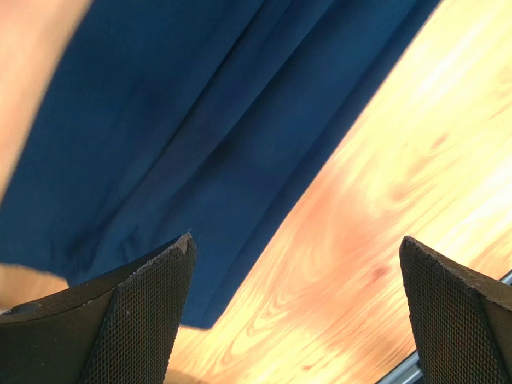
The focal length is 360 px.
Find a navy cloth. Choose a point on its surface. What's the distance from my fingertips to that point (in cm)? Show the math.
Where the fingertips would meet: pixel (295, 245), depth ≈ 14.9 cm
Navy cloth: pixel (211, 91), depth ≈ 22.9 cm
Forward = object depth − fingertip depth = 22.9 − 14.9 = 8.0 cm
Right of the fingertips ≈ -5.5 cm
Down from the fingertips ≈ -8.9 cm
Distance = √(forward² + right² + down²) = √(8.0² + (-5.5)² + (-8.9)²) = 13.2 cm
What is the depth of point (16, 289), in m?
0.266
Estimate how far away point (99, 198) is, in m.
0.246
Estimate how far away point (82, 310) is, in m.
0.075
